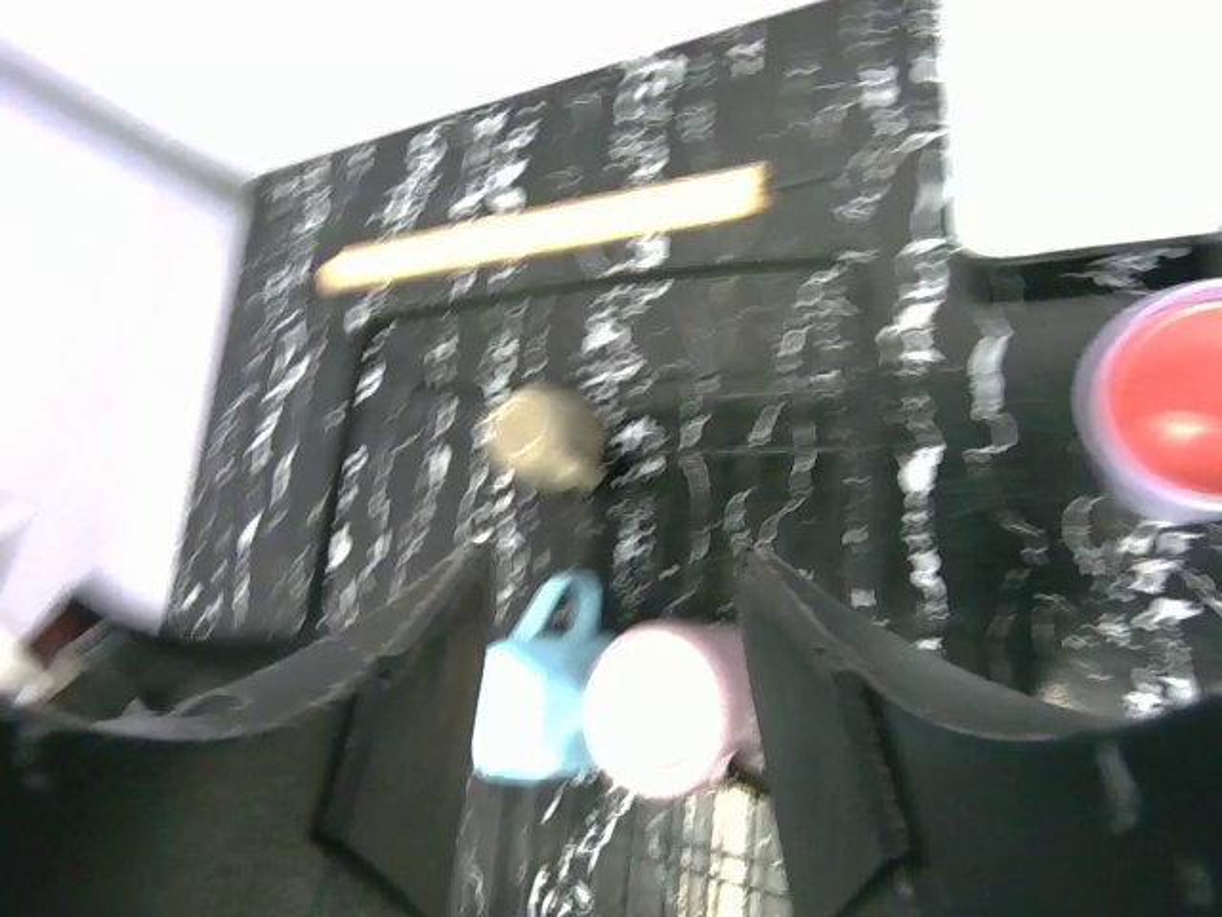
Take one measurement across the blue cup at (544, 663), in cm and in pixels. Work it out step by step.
True size: about 11.4 cm
Edges: (530, 782), (555, 575)
Apparent size = sqrt((555 - 530)^2 + (782 - 575)^2) = 209 px
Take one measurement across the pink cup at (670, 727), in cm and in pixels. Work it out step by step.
True size: about 8.0 cm
Edges: (652, 624), (682, 793)
Apparent size = sqrt((682 - 652)^2 + (793 - 624)^2) = 172 px
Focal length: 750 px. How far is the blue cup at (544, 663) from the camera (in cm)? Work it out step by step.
Distance from the camera = focal length * true size / apparent size = 750 * 11.4 / 209 = 40.9 cm
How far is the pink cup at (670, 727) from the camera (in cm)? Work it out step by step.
Distance from the camera = focal length * true size / apparent size = 750 * 8.0 / 172 = 34.9 cm
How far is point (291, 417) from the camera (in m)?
0.724
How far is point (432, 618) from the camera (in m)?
0.103
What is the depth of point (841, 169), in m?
0.495
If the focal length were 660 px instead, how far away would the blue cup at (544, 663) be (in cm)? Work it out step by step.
Distance from the camera = focal length * true size / apparent size = 660 * 11.4 / 209 = 36.0 cm
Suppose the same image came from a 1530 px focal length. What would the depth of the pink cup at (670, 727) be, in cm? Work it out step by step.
Distance from the camera = focal length * true size / apparent size = 1530 * 8.0 / 172 = 71.2 cm
